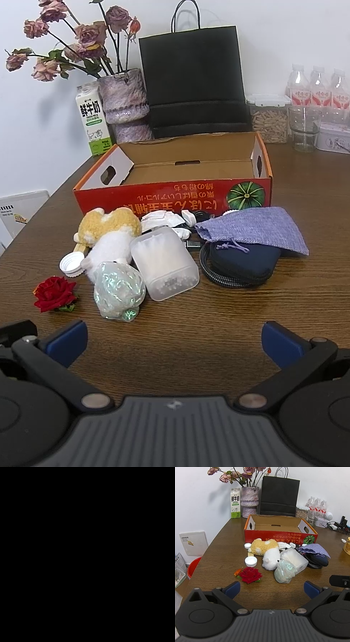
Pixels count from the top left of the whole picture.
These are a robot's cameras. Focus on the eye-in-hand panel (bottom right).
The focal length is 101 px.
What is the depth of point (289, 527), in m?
0.620
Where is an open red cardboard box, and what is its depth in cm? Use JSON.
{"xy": [281, 535], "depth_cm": 41.3}
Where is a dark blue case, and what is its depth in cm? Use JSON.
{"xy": [319, 560], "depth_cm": 31.6}
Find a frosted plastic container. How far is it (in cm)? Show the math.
Position in the image: (294, 558)
Edges: (285, 550), (303, 569)
Apparent size = sqrt((303 - 285)^2 + (569 - 550)^2) = 26 px
Actual size: about 9.2 cm
Depth = focal length * actual size / apparent size = 101 * 9.2 / 26 = 35.7 cm
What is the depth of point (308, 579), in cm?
31.3
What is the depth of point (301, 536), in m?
0.424
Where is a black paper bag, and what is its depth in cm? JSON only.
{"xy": [279, 496], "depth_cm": 60.3}
